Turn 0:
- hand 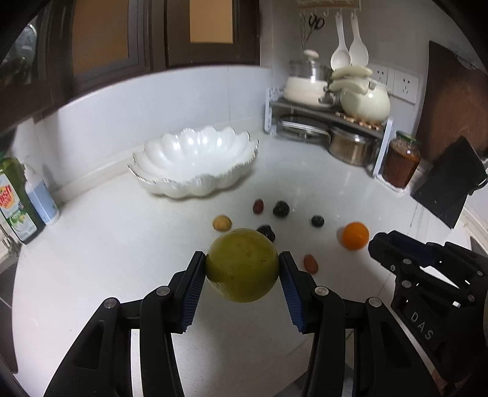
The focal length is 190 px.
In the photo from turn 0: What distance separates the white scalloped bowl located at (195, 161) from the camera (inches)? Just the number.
18.0

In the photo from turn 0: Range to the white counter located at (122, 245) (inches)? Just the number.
10.3

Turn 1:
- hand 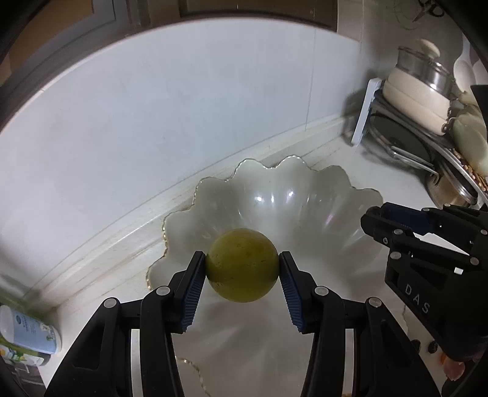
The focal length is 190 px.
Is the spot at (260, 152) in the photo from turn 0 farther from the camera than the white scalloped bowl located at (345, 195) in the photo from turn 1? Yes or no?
Yes

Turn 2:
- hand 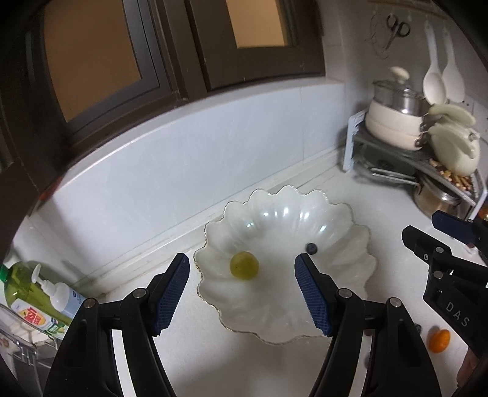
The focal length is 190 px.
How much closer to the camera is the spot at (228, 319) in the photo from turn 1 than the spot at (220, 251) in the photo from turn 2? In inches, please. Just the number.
5.7

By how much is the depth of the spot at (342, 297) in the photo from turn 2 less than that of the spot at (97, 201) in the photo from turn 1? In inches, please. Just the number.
3.9

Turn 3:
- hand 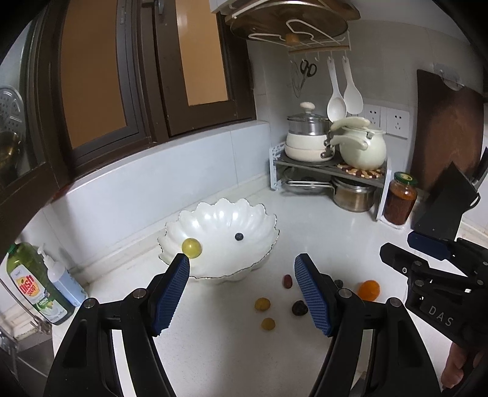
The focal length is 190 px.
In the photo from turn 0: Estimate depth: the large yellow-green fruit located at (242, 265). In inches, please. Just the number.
3.7

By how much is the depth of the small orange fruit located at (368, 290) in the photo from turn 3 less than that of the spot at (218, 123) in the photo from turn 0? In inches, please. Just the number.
11.8

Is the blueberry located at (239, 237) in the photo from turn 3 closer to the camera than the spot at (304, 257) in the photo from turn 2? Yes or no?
No

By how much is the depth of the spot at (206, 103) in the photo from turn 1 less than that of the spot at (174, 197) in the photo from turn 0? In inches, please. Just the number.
6.9

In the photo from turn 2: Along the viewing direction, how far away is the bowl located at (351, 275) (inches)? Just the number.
9.7

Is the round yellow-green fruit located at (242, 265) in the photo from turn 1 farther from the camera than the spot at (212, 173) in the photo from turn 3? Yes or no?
No

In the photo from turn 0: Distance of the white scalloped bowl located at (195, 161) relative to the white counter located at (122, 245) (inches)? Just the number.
10.9

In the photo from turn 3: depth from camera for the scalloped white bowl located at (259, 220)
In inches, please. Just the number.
18.8

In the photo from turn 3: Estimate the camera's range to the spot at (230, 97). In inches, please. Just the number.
23.2

